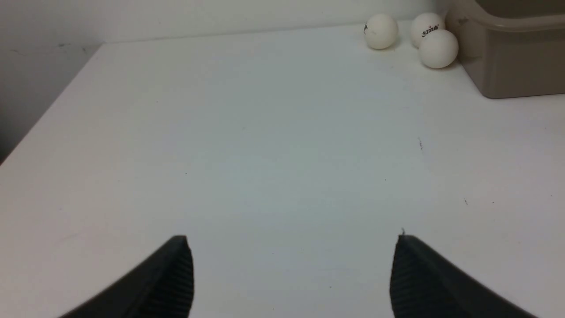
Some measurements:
What's the distance to the surface at (x=403, y=173) from the camera position? A rough figure will do.
Answer: 0.32 metres
If I'm looking through this camera, how far away is the surface at (x=358, y=51)? A rough figure will do.
Answer: 0.49 metres
Using depth, how far is the surface at (x=217, y=69) from the surface at (x=232, y=178)? A rough figure will do.
Answer: 0.20 metres
What depth does the camera see the surface at (x=366, y=250) at? A rough figure will do.
Answer: 0.27 metres
